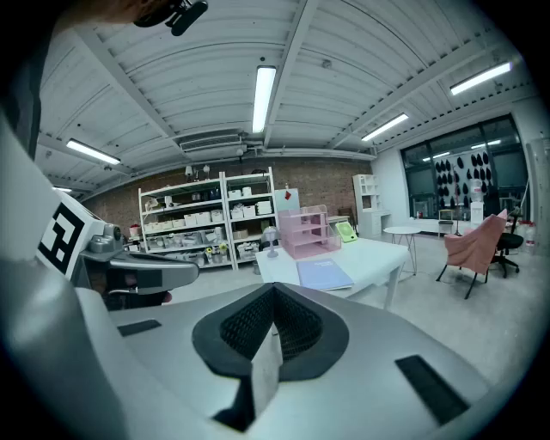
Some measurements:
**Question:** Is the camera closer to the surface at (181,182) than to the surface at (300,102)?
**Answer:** No

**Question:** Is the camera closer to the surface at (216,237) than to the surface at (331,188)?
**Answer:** Yes

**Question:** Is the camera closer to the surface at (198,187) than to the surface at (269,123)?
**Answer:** No

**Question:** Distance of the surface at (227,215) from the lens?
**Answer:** About 2.5 metres

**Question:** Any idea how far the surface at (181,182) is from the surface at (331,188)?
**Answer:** About 4.1 metres

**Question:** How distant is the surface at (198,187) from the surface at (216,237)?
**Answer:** About 1.2 metres

